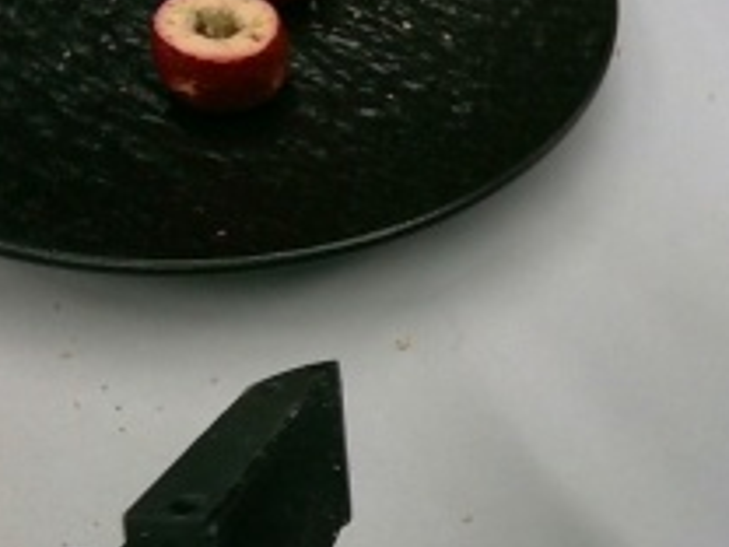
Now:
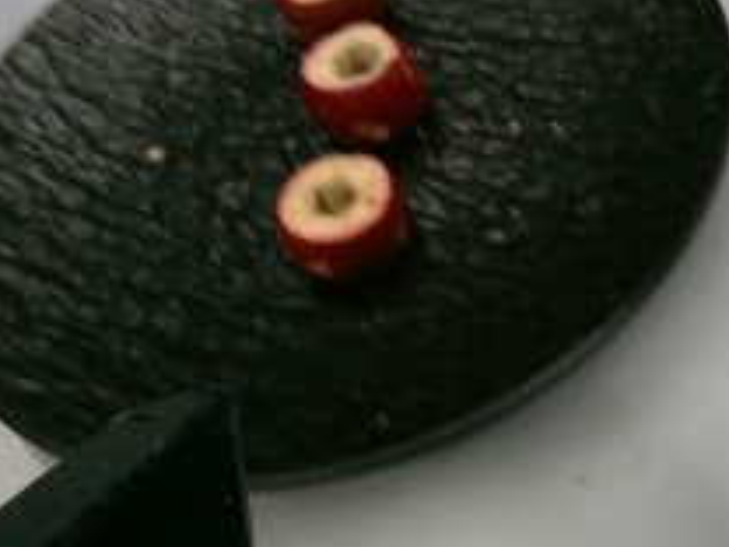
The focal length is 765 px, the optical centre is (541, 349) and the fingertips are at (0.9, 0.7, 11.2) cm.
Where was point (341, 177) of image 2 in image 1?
[228, 8]
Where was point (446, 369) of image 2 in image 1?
[296, 207]
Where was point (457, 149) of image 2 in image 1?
[346, 29]
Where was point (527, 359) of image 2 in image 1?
[379, 214]
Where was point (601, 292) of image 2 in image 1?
[458, 176]
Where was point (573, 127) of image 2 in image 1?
[461, 41]
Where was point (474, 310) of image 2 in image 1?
[334, 167]
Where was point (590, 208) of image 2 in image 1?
[463, 109]
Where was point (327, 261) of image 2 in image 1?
[193, 81]
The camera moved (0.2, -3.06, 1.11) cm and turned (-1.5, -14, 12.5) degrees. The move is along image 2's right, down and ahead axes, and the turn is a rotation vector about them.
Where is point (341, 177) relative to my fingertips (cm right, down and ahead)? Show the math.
Same point in image 1: (228, 8)
Lens distortion: small
Corrected for the turn = (228, 8) rotated by (1.5, 14, -12.5) degrees = (364, 62)
Disparity in y = 62 − 177 = -115 px
Pixels from centre = 62 − 349 = -287 px
Depth = (focal length × move down − pixels from centre × move ahead) / disparity = (765 × (-3.06) − (-287) × 1.11) / (-115) = (-2340.9 − (-318.57)) / (-115) = -2022.33 / (-115) = 17.6 cm
Right of the camera = (x − centre x) × depth / focal length = (341 − 541) × 17.6 / 765 = -4.6 cm
Down from the camera = (y − centre y) × depth / focal length = (177 − 349) × 17.6 / 765 = -4.0 cm
From the fingertips = (right, down, depth) − fingertips = (-4.6, -4.0, 17.6) − (0.9, 0.7, 11.2) = (-5.5, -4.7, 6.4) cm
Would the fingertips close on that exact spot? no
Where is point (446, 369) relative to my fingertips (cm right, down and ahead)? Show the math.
Same point in image 1: (296, 207)
Lens distortion: small
Corrected for the turn = (296, 207) rotated by (1.5, 14, -12.5) degrees = (463, 228)
Disparity in y = 228 − 369 = -141 px
Pixels from centre = 228 − 349 = -121 px
Depth = (focal length × move down − pixels from centre × move ahead) / disparity = (765 × (-3.06) − (-121) × 1.11) / (-141) = (-2340.9 − (-134.31)) / (-141) = -2206.59 / (-141) = 15.6 cm
Right of the camera = (x − centre x) × depth / focal length = (446 − 541) × 15.6 / 765 = -1.9 cm
Down from the camera = (y − centre y) × depth / focal length = (369 − 349) × 15.6 / 765 = 0.4 cm
From the fingertips = (right, down, depth) − fingertips = (-1.9, 0.4, 15.6) − (0.9, 0.7, 11.2) = (-2.8, -0.3, 4.4) cm
Would the fingertips close on that exact spot? no
